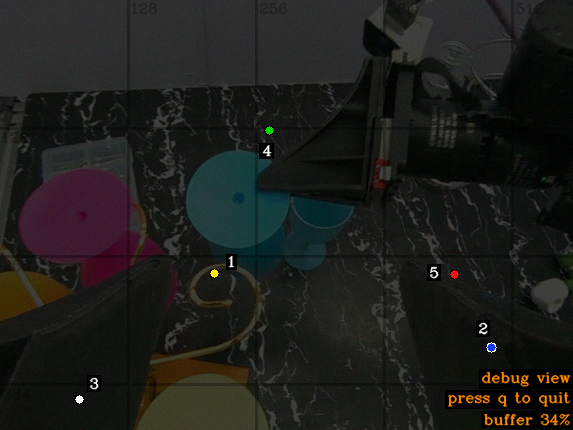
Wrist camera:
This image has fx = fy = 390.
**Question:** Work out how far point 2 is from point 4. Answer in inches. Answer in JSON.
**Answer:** {"estimate_in": 28.0}

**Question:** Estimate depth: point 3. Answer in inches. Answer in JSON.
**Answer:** {"estimate_in": 3.4}

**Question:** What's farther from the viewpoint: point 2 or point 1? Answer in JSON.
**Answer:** {"estimate": "point 1"}

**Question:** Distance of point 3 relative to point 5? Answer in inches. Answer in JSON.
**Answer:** {"estimate_in": 26.4}

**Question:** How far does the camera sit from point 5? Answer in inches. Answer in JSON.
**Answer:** {"estimate_in": 26.1}

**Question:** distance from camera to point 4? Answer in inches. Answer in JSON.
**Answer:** {"estimate_in": 30.0}

